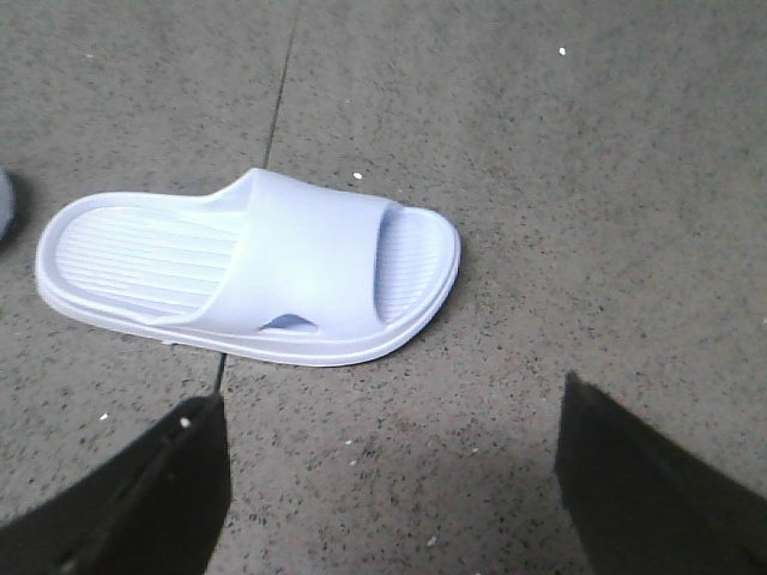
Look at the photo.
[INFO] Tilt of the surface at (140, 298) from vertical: 86°
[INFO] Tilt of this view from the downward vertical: 30°
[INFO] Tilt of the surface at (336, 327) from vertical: 41°
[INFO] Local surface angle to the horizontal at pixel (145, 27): 0°
